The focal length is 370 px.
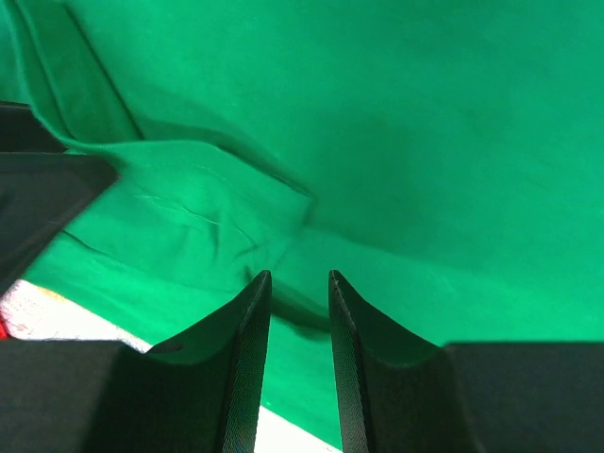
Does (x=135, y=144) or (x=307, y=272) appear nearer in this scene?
(x=135, y=144)

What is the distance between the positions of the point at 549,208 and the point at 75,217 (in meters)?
0.174

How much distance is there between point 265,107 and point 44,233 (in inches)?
3.75

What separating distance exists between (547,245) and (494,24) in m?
0.081

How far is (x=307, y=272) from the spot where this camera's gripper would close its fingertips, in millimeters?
34

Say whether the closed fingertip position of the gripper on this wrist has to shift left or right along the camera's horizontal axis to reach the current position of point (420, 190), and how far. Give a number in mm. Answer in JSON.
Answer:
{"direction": "right", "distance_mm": 47}

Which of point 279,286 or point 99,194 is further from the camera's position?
point 279,286

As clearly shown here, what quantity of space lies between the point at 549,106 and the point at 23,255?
18.4 centimetres

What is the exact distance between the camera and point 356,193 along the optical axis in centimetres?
15.5

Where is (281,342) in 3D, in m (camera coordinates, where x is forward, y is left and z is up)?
(0.220, 0.012, -0.066)

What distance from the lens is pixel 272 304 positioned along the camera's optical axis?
0.206 metres

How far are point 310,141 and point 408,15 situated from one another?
0.055 metres

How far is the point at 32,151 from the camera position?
0.154 m

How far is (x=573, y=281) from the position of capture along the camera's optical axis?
141 mm

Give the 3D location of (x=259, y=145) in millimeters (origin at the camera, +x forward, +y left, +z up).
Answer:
(160, 19, 37)

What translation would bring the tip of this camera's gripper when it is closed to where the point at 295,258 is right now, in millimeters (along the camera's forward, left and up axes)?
(31, 2, 6)

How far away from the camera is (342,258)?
0.173 meters

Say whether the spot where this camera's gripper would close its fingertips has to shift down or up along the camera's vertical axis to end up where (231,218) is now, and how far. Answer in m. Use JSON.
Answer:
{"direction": "up", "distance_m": 0.025}

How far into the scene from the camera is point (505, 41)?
11.1cm

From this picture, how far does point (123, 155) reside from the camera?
14.4cm

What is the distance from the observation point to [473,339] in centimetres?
17.0

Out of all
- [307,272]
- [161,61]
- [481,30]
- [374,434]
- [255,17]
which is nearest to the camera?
[374,434]

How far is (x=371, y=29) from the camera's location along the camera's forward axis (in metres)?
0.123

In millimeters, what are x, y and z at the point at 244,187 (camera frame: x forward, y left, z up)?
(168, 26, 20)

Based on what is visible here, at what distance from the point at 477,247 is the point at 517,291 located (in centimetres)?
2.6

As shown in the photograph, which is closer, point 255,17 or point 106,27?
point 255,17

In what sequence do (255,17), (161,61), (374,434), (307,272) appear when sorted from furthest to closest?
(307,272)
(161,61)
(255,17)
(374,434)
